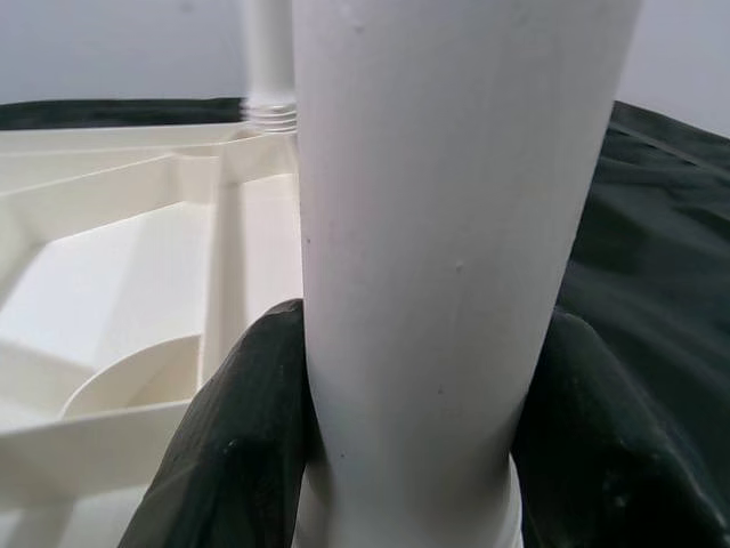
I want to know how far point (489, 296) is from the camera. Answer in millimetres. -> 54 millimetres.
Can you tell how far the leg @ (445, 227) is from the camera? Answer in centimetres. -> 5.2 centimetres.
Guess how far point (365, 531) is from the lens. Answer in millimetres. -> 72 millimetres.
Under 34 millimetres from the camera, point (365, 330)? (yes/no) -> No.
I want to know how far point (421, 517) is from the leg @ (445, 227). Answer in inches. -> 1.8 inches.
